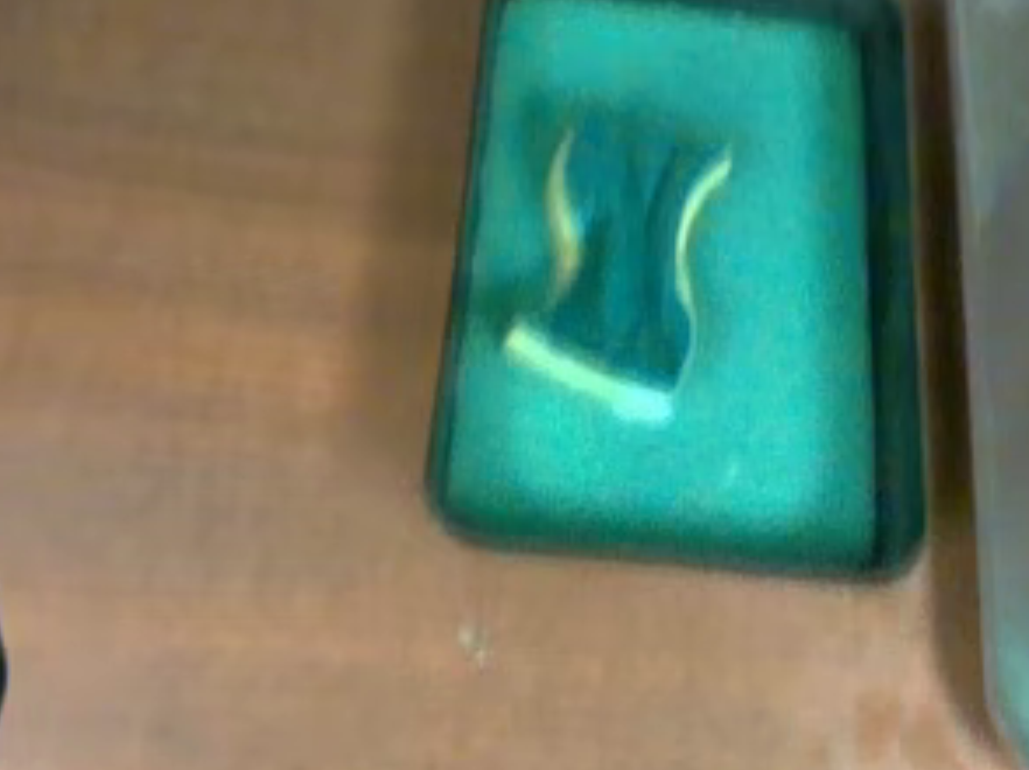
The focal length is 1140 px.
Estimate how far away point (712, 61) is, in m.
0.526
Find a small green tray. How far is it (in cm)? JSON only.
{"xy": [729, 50], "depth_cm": 53.0}
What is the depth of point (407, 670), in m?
0.412
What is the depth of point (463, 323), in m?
0.461
